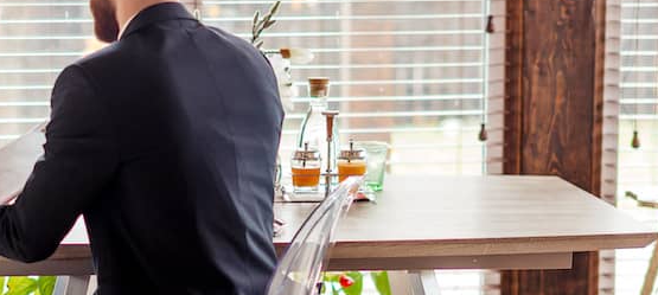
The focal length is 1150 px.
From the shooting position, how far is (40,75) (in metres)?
2.95

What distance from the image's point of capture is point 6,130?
2.95m

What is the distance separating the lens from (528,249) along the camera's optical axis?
210 cm

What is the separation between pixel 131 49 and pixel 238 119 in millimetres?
198

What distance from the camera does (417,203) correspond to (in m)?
2.36

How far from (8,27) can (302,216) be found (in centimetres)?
114

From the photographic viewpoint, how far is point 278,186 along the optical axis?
7.83 ft

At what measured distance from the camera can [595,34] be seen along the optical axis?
10.2 feet

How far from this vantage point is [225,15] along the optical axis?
300 centimetres

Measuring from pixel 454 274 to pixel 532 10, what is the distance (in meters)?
0.74

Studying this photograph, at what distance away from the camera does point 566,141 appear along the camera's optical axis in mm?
3149

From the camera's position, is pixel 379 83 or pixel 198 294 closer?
pixel 198 294

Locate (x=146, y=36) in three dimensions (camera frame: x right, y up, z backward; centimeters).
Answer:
(-28, 17, -174)

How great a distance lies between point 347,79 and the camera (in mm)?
3093

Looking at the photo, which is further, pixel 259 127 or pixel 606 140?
pixel 606 140

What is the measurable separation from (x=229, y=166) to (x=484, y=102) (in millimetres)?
1526

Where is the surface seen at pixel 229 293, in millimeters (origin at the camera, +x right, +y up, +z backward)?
(-152, -222, -1759)

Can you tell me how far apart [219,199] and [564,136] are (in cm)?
163

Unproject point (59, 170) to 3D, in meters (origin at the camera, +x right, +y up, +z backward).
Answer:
(-0.40, -0.03, -1.68)

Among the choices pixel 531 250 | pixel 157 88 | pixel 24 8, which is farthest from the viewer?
pixel 24 8

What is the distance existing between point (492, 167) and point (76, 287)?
1320mm

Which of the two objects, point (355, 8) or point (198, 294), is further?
point (355, 8)

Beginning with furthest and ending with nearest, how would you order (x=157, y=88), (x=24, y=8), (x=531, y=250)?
(x=24, y=8), (x=531, y=250), (x=157, y=88)
